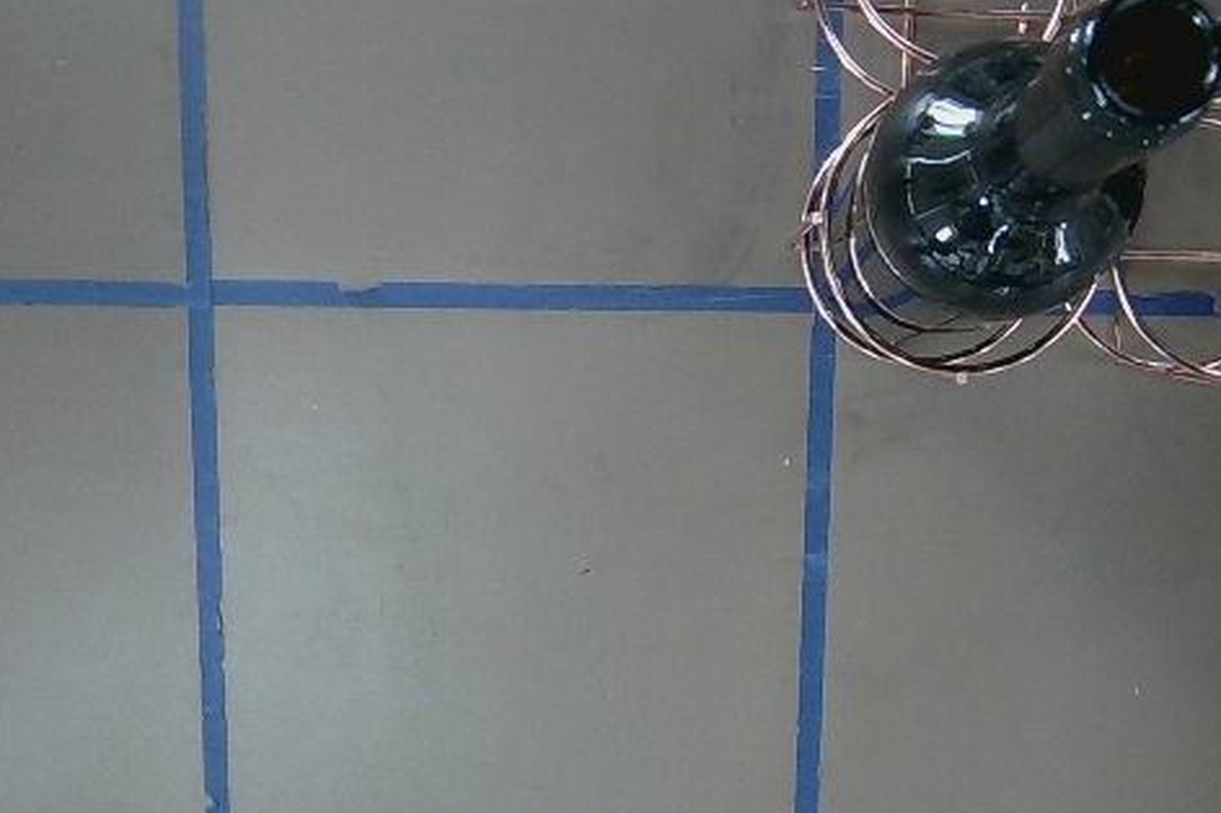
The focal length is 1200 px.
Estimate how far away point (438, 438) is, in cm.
47.4
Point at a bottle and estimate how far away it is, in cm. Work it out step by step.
Position in the image: (1007, 174)
Opposite edges: (928, 70), (1141, 197)
Size in pixels = √((1141 − 928)² + (197 − 70)²) = 248 px
Physical size ≈ 6.2 cm
Depth = focal length × physical size / size in pixels = 1200 × 6.2 / 248 = 30.0 cm
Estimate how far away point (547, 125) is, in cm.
45.8
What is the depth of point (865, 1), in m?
0.418
